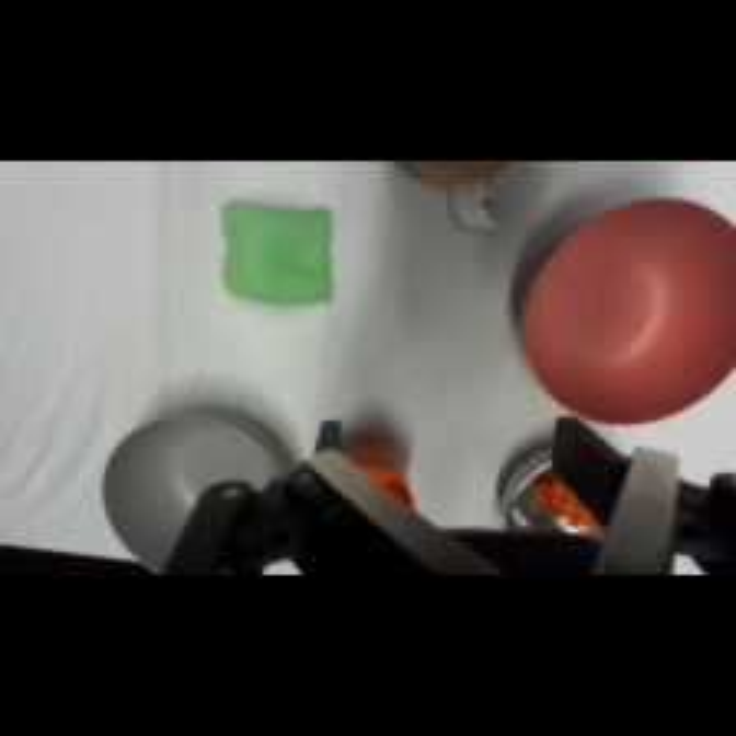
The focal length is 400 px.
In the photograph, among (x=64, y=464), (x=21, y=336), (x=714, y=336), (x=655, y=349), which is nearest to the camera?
(x=714, y=336)

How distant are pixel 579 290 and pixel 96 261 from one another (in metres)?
0.436

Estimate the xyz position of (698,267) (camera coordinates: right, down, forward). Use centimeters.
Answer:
(26.1, -8.4, 31.5)

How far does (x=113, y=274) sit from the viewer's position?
14.42 inches

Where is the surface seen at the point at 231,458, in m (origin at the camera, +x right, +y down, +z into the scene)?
(-0.141, 0.088, 0.407)

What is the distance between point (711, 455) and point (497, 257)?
0.290 metres

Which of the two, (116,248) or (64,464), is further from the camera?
(64,464)

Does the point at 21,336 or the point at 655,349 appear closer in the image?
the point at 655,349

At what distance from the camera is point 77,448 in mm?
415

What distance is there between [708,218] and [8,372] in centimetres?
62.0

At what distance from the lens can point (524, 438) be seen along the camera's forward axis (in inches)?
15.47

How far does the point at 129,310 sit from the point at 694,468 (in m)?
0.569

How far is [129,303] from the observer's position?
37.3 centimetres

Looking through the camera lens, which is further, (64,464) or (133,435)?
(64,464)

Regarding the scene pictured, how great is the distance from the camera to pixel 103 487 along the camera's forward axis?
0.367 metres

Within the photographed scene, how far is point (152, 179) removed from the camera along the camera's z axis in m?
0.343

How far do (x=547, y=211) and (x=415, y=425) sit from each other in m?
0.224

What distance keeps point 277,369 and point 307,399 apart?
0.133 ft

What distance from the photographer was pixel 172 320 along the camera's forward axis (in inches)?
14.78

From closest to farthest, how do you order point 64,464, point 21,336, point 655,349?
point 655,349 < point 21,336 < point 64,464

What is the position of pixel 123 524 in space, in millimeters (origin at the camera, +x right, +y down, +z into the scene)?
(-240, 148, 388)

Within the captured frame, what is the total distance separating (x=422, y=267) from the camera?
0.354 meters

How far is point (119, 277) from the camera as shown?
36.7 cm
